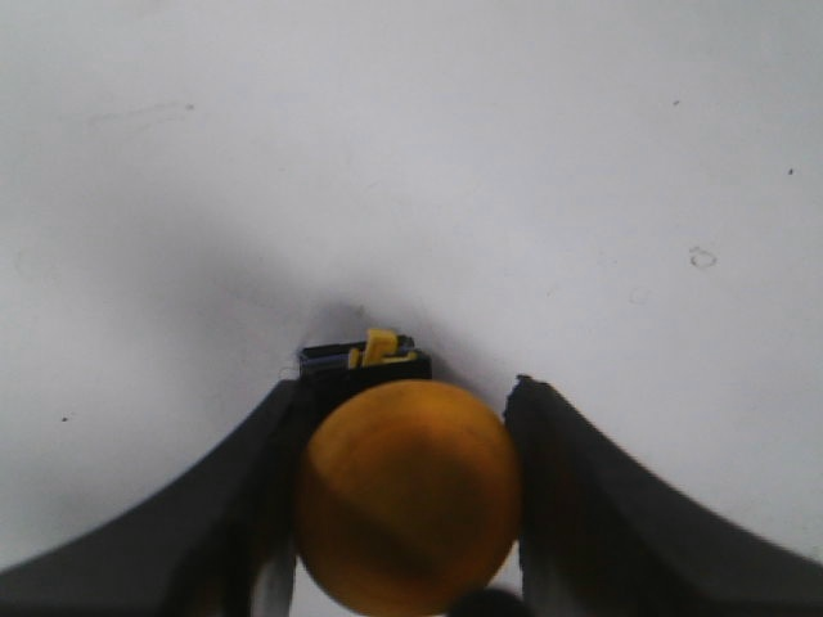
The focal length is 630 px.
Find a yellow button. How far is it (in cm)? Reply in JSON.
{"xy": [409, 495], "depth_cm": 10.0}
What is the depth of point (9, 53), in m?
0.155
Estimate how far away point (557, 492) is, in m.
0.097
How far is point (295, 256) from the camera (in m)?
0.170
